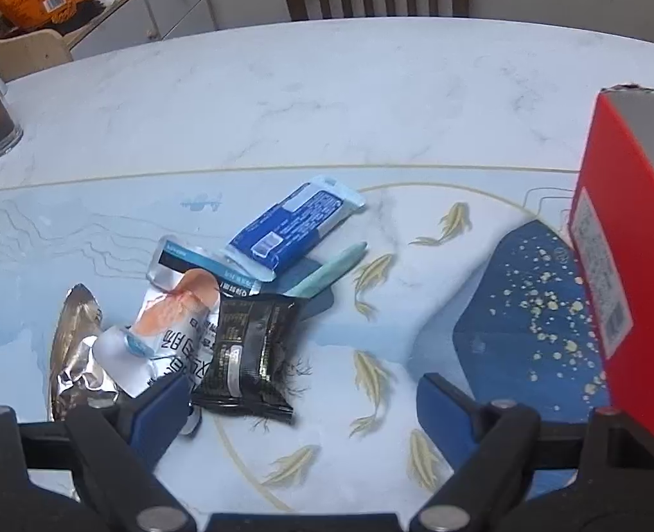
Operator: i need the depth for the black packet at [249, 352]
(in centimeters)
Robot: 24.0
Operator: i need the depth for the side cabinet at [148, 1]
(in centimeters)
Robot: 86.5
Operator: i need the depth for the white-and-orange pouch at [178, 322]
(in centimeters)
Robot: 26.4
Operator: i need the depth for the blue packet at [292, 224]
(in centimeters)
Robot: 31.8
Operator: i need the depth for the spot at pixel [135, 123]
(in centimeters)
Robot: 47.2
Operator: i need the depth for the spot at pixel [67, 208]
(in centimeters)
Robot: 39.8
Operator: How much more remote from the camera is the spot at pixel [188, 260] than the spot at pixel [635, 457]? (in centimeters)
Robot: 21.8
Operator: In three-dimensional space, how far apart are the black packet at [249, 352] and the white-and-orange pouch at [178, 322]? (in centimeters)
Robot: 5.2
